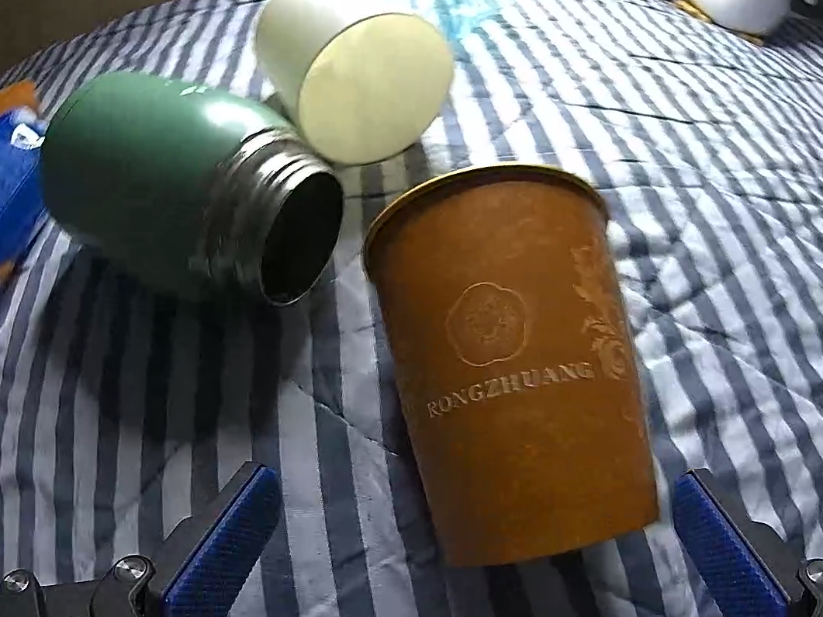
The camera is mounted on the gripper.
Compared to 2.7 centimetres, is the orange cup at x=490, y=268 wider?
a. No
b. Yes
b

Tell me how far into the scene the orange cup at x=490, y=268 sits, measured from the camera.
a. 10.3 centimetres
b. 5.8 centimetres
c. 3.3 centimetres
a

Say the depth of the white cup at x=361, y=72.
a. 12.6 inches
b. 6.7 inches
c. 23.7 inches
b

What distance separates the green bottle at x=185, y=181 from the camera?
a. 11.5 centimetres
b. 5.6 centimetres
a

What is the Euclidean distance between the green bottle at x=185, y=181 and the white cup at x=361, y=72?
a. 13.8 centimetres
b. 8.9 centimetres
b

